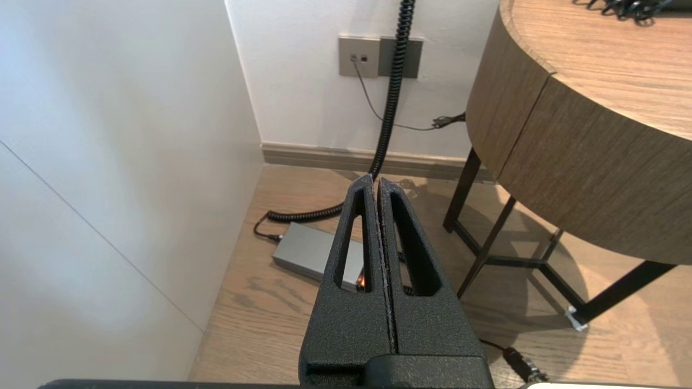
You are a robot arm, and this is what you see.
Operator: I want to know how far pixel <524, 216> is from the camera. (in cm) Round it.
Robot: approximately 97 centimetres
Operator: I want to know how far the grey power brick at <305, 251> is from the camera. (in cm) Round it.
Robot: approximately 82 centimetres
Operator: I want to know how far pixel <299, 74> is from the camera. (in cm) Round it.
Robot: approximately 81 centimetres
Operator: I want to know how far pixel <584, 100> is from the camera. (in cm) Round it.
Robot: approximately 31 centimetres
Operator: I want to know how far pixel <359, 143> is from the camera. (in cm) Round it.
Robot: approximately 97 centimetres
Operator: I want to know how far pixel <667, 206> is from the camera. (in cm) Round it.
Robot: approximately 32 centimetres
